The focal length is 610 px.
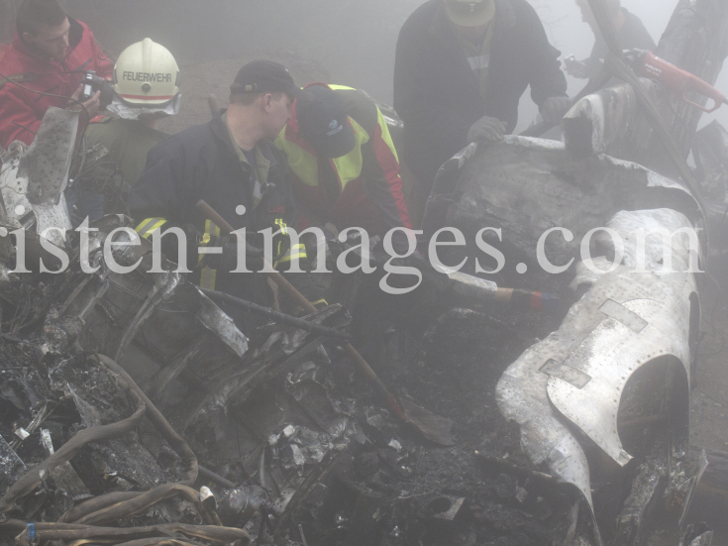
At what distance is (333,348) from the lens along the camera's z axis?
9.37ft

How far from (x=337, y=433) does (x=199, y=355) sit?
0.65 metres

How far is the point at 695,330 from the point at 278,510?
2162 millimetres

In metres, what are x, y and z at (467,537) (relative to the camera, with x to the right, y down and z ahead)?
(0.37, 0.95, 2.25)

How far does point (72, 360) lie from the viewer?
202cm

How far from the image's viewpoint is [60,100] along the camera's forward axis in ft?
12.3

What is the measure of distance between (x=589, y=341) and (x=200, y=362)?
5.14 ft

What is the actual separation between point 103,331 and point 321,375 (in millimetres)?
934

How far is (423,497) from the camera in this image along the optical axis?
2330 millimetres

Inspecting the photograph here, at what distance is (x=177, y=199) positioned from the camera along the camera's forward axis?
2919mm

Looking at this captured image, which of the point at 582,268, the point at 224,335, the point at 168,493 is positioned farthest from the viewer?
the point at 582,268

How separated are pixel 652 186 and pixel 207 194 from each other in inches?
92.8

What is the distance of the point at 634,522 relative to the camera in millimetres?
2270

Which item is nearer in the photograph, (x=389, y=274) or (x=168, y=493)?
(x=168, y=493)

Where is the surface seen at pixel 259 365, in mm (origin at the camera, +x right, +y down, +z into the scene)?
(-425, 370, 2423)

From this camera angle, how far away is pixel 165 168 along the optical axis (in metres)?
2.87

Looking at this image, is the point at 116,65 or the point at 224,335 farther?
the point at 116,65

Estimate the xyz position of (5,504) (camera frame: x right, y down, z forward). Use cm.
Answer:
(-87, 56, 143)

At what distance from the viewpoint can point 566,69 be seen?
6.84 metres

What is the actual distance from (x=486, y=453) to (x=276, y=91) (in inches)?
77.6

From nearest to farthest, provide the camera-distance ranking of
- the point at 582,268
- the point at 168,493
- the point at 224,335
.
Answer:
1. the point at 168,493
2. the point at 224,335
3. the point at 582,268

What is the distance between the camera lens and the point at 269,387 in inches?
98.2
